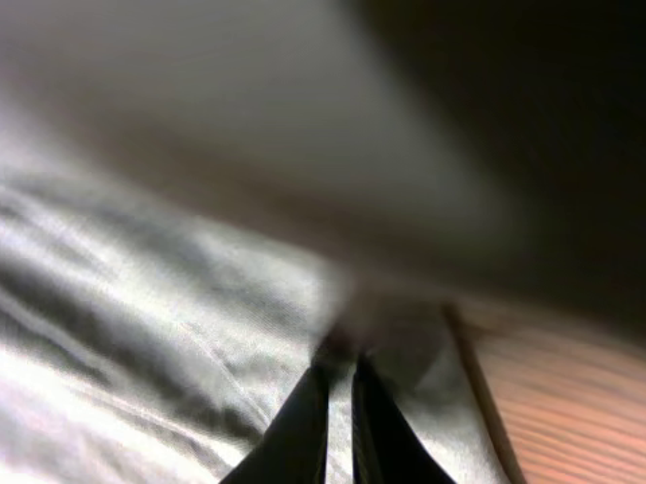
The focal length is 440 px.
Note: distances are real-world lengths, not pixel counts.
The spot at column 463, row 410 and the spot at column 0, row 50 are 0.105 m apart.
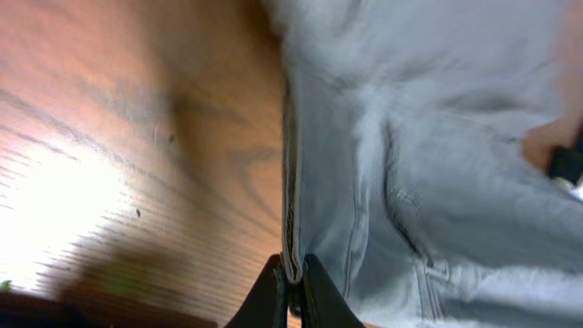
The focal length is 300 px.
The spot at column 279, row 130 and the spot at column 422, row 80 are 0.161 m apart.
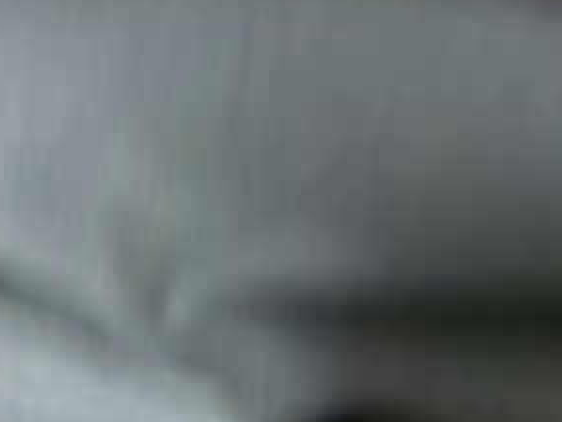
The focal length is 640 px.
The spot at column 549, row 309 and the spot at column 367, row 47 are 0.045 m apart.
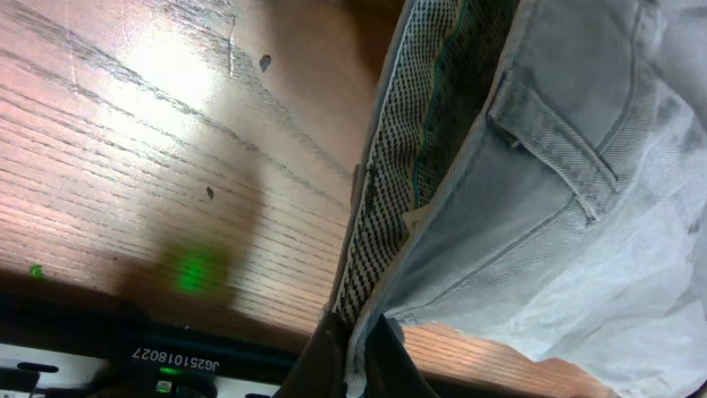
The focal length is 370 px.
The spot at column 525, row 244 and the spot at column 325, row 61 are 0.151 m apart.
